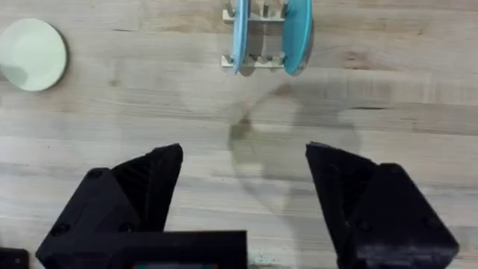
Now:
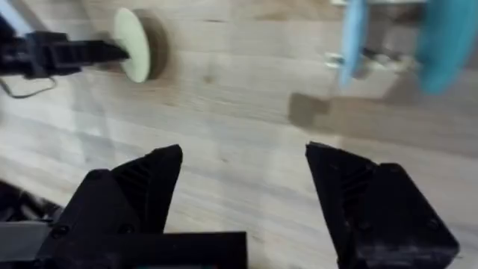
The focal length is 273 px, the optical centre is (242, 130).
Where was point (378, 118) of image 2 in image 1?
[263, 106]
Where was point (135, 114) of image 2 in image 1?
[23, 125]
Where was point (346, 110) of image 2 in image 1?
[239, 102]
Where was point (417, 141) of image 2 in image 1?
[291, 121]
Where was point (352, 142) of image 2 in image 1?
[246, 128]
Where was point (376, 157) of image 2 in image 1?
[265, 138]
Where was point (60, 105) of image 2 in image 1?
out of view
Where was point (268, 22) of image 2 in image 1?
[172, 32]
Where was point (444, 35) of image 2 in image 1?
[295, 33]
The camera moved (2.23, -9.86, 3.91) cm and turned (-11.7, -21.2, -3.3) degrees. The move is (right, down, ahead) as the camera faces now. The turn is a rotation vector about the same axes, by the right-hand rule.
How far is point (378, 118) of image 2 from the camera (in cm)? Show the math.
Match in image 1: (263, 106)
Lens distortion: small
With the camera's turn undone = (263, 106) rotated by (11.7, 21.2, 3.3) degrees = (380, 46)
Shift in y = 46 - 118 = -72 px
Pixels from centre = 46 - 130 = -84 px
Depth = (focal length × move down - pixels from centre × move ahead) / shift = (273 × (-9.86) - (-84) × 3.91) / (-72) = (-2691.78 - (-328.44)) / (-72) = -2363.34 / (-72) = 32.8 cm
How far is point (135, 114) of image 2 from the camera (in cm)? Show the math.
Match in image 1: (23, 125)
Lens distortion: small
With the camera's turn undone = (23, 125) rotated by (11.7, 21.2, 3.3) degrees = (155, 66)
Shift in y = 66 - 114 = -48 px
Pixels from centre = 66 - 130 = -64 px
Depth = (focal length × move down - pixels from centre × move ahead) / shift = (273 × (-9.86) - (-64) × 3.91) / (-48) = (-2691.78 - (-250.24)) / (-48) = -2441.54 / (-48) = 50.9 cm
